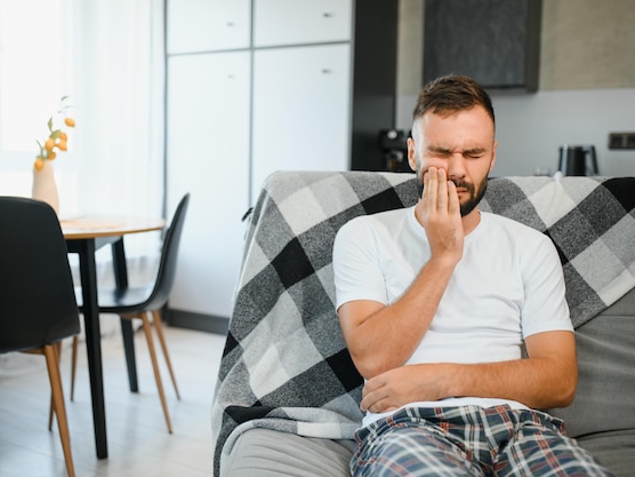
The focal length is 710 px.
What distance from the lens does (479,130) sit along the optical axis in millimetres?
1543

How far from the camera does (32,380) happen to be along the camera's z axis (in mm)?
3216

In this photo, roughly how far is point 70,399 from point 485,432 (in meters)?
2.15

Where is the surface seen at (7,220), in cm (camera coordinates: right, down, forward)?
(-91, -5, 209)

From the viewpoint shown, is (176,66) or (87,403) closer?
(87,403)

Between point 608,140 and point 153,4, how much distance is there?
263 centimetres

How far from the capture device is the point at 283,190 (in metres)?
1.78

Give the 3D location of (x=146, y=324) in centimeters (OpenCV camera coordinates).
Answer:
(-68, 34, 282)

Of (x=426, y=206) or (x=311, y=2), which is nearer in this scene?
(x=426, y=206)

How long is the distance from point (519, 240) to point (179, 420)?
1.73m

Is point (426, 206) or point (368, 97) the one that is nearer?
point (426, 206)

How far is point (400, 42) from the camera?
417 cm

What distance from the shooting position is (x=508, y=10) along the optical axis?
11.7 ft

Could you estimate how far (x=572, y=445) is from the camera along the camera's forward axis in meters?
1.27

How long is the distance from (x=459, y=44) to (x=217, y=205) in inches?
62.7

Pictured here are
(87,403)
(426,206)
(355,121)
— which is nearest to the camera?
(426,206)

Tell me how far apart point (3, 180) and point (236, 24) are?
1512 millimetres

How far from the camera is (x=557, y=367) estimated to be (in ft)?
4.65

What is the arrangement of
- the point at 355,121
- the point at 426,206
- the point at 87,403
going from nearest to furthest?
the point at 426,206
the point at 87,403
the point at 355,121

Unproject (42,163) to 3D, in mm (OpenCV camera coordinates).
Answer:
(-1057, -290, 2733)

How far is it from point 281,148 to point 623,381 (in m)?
2.58

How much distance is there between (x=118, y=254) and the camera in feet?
9.87

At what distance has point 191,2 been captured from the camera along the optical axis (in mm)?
4115
